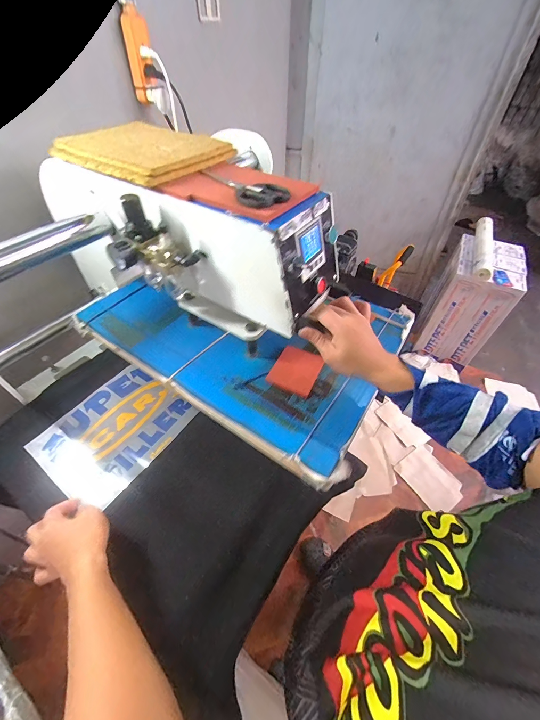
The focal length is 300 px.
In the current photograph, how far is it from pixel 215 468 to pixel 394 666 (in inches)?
16.78

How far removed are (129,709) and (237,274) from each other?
0.461m

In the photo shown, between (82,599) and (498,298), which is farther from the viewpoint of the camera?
(498,298)

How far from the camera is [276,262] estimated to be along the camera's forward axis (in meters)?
0.381

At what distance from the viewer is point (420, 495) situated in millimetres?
1399

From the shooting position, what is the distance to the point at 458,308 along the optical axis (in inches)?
64.07

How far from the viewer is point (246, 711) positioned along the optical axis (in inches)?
27.07

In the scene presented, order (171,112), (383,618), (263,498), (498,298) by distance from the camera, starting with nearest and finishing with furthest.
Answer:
(383,618) < (263,498) < (171,112) < (498,298)

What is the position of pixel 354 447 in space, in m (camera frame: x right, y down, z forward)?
(0.440, 0.448, 1.534)

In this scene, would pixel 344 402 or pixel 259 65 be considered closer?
pixel 344 402

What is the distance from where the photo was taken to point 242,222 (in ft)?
1.240

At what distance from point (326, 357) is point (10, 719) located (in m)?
0.693

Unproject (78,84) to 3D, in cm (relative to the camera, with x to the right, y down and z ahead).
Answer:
(-52.1, -74.9, 79.7)

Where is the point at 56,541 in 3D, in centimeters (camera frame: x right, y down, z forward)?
(-28.1, 24.0, 40.1)

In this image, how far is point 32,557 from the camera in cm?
41.7

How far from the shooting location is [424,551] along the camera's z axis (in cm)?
27.9

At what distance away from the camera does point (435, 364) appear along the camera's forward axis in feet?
5.906

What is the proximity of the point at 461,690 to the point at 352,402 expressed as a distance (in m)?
0.350

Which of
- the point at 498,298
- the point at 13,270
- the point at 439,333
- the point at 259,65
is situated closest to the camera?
the point at 13,270

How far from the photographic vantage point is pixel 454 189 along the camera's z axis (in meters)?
1.387

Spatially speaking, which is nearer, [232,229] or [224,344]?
[232,229]

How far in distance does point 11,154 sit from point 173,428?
83.8 centimetres

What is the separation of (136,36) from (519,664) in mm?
1200
